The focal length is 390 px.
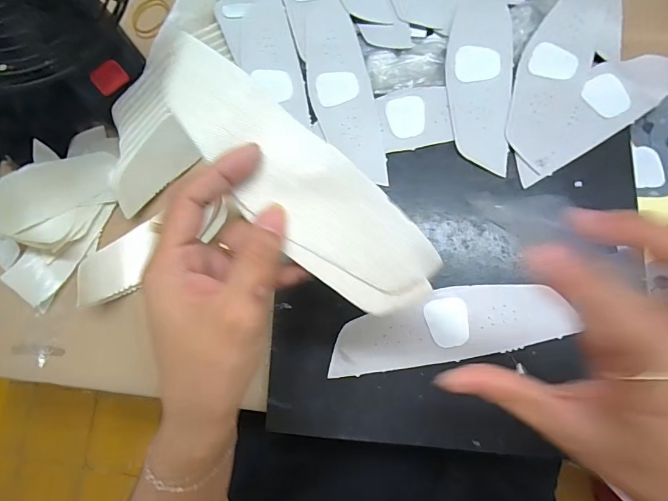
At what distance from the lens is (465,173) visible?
1.141 ft

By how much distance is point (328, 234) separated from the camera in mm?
203

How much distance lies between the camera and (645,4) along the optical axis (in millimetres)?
407

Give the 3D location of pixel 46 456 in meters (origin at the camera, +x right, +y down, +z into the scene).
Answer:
(-0.828, 0.592, 1.091)

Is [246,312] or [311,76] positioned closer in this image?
[246,312]

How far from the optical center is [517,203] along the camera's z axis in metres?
0.339

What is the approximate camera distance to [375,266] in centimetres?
21.1

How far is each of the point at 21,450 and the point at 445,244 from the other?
1.340 metres

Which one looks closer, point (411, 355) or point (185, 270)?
point (185, 270)

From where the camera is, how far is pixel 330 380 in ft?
1.060

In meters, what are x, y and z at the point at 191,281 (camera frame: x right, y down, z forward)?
(-0.064, 0.014, 0.174)

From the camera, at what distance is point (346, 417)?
12.58 inches

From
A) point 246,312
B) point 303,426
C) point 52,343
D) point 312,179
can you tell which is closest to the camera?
point 246,312

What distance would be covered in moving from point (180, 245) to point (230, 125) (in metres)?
0.068

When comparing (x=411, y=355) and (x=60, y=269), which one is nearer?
(x=411, y=355)

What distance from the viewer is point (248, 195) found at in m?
0.202

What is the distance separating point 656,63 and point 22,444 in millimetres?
1536

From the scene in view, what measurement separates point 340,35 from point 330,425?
0.355 meters

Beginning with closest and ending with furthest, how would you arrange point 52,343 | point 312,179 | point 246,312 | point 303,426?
point 246,312, point 312,179, point 303,426, point 52,343

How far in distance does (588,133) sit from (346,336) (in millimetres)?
267

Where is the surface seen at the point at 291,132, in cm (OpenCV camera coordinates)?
(-2.2, -6.1, 20.1)

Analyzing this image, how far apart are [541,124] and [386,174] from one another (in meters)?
0.138

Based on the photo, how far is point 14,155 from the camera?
39.3 centimetres
